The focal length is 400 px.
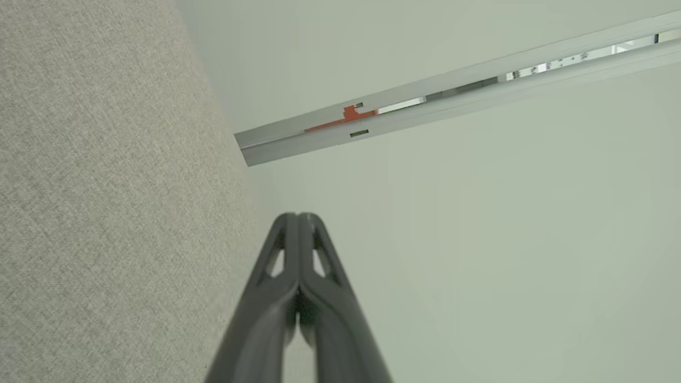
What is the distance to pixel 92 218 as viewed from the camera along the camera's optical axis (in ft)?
0.627

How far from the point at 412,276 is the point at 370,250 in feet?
0.402

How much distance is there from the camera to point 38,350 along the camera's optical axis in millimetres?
148

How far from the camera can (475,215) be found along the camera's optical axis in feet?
2.827

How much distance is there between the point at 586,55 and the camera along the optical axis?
27.52 inches

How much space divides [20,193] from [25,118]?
0.037m

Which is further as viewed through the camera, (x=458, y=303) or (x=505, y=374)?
(x=505, y=374)

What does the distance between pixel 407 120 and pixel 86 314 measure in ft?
2.160

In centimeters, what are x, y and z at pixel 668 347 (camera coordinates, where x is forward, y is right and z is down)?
(106.3, 81.6, 39.0)

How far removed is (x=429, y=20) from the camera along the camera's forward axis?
66.8 cm

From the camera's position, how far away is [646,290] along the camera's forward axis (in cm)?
96.4

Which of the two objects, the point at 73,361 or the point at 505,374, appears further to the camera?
the point at 505,374

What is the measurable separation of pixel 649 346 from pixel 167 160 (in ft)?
4.139

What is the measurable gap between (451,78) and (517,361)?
0.800 metres

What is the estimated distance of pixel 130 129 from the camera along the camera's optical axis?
23.9 centimetres

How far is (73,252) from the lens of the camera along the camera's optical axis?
17.5 cm

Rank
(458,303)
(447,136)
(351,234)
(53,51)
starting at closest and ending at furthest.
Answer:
(53,51) < (447,136) < (351,234) < (458,303)

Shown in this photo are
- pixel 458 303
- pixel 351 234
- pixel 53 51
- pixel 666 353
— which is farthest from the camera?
pixel 666 353

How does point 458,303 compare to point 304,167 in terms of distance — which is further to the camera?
point 458,303

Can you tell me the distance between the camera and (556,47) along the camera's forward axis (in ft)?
2.265

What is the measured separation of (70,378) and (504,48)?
731 millimetres

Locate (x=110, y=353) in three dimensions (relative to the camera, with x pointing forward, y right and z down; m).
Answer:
(0.184, -0.115, 0.082)

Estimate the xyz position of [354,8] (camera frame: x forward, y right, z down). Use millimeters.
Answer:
(656, 21, -294)
